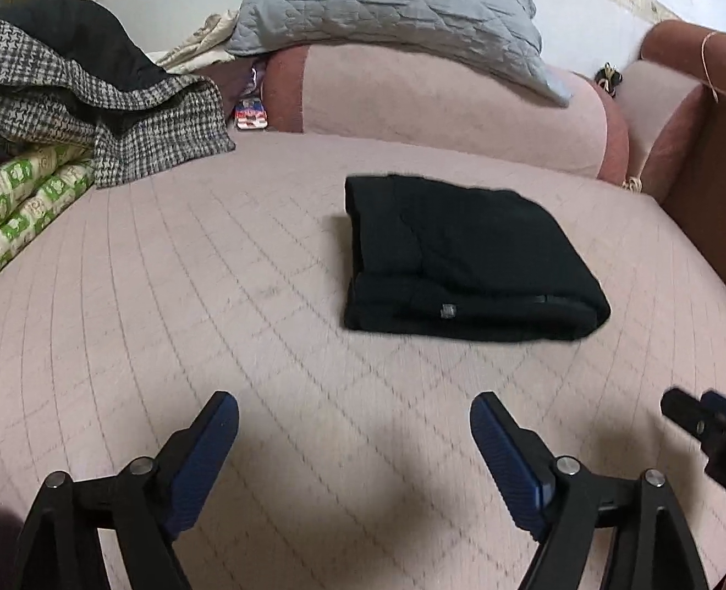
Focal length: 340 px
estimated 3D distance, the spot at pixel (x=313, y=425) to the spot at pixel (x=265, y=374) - 45 mm
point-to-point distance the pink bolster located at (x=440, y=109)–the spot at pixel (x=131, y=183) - 521 mm
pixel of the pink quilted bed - (x=192, y=318)
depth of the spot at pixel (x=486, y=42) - 440 mm
